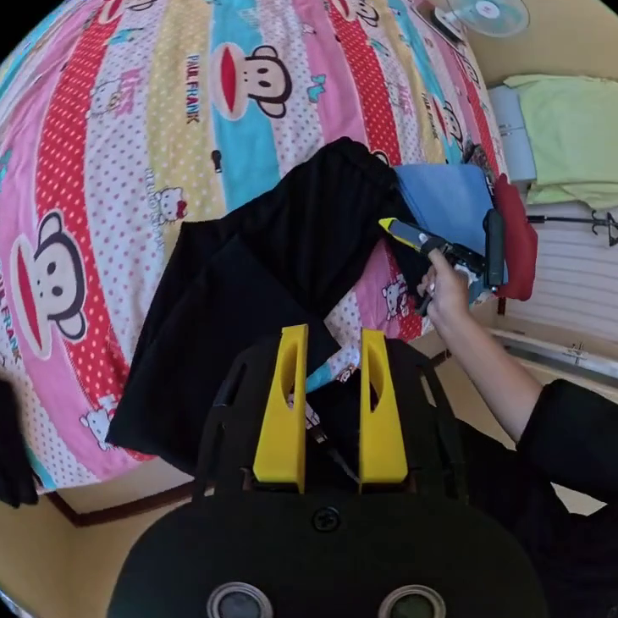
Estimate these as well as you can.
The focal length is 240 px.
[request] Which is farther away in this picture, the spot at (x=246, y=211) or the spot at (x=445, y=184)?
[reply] the spot at (x=445, y=184)
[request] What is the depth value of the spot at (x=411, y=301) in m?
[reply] 0.509 m
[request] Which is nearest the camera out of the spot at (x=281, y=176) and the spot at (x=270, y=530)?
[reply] the spot at (x=270, y=530)
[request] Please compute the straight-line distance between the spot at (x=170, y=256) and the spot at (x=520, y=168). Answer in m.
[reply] 1.996 m
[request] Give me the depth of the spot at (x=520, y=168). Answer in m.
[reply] 1.057 m
